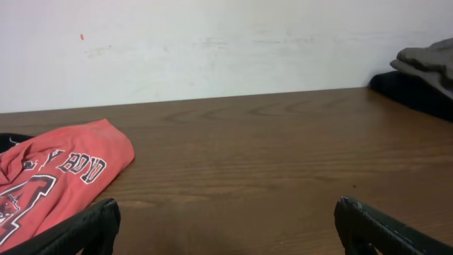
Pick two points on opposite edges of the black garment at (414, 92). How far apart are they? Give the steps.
Actual span ≈ 7.6 cm
Opposite edges: (409, 106), (421, 78)
Span in the image = sqrt((421 - 409)^2 + (106 - 78)^2) = 30 px
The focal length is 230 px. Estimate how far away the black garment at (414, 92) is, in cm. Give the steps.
Distance = focal length * actual span / span in the image = 230 * 7.6 / 30 = 58.3 cm
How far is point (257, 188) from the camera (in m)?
0.341
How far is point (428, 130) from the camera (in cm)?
48.2
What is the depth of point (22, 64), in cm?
51.0
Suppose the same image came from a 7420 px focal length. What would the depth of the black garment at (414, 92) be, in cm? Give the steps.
Distance = focal length * actual span / span in the image = 7420 * 7.6 / 30 = 1879.7 cm
